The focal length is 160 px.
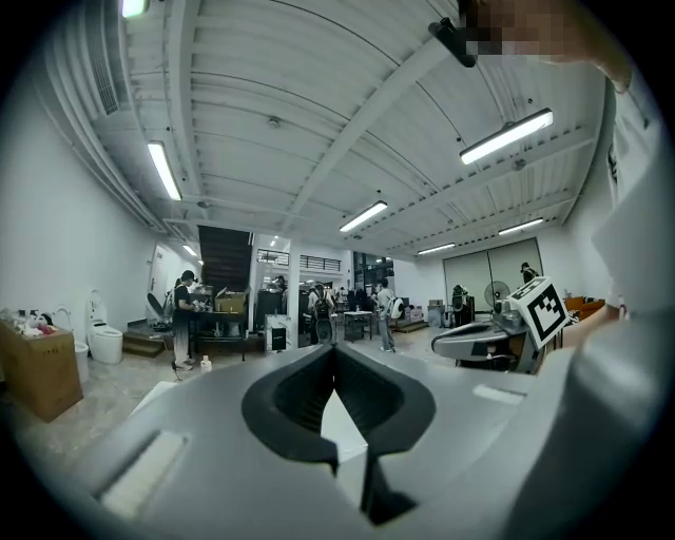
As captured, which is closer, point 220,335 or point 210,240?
point 220,335

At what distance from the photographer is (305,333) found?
371.0cm

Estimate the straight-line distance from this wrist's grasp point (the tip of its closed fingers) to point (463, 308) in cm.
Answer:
568.2

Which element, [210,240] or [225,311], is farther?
[210,240]

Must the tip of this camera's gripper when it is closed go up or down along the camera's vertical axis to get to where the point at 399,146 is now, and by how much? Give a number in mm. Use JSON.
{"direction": "up", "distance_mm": 1531}

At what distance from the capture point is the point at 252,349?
2899 mm

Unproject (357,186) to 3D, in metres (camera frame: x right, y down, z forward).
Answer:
(0.385, -1.321, 2.450)

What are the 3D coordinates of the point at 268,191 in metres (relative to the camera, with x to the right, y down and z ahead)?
(-1.141, -1.304, 2.518)

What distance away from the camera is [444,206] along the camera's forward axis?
2.77m

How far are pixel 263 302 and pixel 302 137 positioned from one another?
3332 mm

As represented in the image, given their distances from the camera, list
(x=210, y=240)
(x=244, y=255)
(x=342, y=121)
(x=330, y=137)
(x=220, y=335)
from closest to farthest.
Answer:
(x=342, y=121) < (x=330, y=137) < (x=220, y=335) < (x=210, y=240) < (x=244, y=255)

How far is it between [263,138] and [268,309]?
10.863 ft

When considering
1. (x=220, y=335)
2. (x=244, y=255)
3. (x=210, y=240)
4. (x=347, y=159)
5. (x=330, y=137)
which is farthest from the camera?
(x=244, y=255)

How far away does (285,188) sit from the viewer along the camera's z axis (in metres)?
2.46

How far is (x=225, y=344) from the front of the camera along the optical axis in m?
2.59

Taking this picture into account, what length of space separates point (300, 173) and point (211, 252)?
11.161ft

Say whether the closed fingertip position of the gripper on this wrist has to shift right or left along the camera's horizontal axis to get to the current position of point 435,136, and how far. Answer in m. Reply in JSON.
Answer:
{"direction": "right", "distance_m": 1.180}

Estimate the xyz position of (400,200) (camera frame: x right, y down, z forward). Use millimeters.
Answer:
(1266, -1239, 2772)

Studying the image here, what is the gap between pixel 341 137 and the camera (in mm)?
1482

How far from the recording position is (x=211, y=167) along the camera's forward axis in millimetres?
1763

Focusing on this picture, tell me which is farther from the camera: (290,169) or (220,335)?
(220,335)

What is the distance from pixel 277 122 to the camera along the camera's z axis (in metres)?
1.30

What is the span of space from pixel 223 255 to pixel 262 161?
10.490 ft

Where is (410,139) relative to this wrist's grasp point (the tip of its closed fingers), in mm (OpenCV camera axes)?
(906, -1552, 1370)

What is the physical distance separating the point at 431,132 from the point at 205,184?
338.1 cm

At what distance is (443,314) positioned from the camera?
16.832ft

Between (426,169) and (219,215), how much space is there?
4145 mm
